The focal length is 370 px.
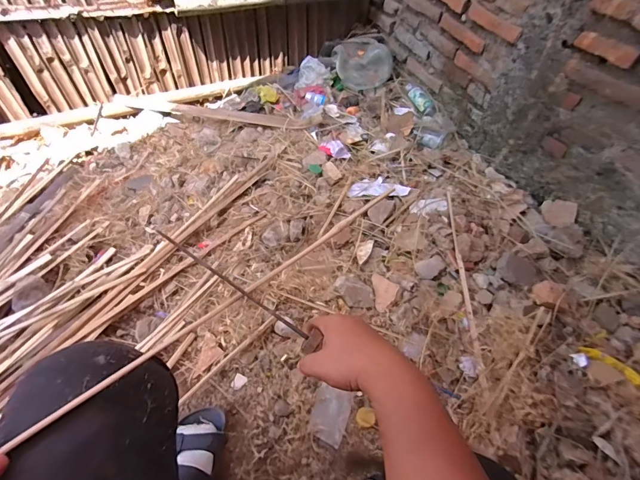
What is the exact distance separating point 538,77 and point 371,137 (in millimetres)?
510

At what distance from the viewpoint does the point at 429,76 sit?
1.372m

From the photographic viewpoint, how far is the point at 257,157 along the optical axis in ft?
4.009

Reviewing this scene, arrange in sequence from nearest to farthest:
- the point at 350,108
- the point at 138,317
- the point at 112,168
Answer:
1. the point at 138,317
2. the point at 112,168
3. the point at 350,108

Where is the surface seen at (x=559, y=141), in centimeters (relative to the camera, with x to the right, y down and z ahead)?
(67.2, -27.6, 103.2)

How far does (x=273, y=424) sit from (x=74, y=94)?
1219 millimetres

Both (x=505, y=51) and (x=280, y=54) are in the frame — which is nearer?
(x=505, y=51)

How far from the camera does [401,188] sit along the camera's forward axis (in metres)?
1.133

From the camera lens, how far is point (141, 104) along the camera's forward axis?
51.03 inches

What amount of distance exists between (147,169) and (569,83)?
1243mm

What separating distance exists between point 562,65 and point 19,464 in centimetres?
128.3

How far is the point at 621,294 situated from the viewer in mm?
905

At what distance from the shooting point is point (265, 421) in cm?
76.4

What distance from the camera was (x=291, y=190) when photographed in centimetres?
112.3

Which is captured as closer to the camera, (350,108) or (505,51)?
(505,51)

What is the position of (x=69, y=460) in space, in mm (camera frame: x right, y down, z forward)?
(-235, 206, 344)

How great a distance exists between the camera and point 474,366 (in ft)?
2.611

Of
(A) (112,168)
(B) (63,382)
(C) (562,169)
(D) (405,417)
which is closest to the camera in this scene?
(D) (405,417)

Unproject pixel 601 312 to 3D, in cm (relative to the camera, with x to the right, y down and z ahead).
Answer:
(70.1, 18.1, 91.4)

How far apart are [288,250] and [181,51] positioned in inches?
33.66

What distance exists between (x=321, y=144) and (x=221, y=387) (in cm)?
79.4

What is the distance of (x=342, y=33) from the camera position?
1.519 m

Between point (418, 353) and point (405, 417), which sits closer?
point (405, 417)
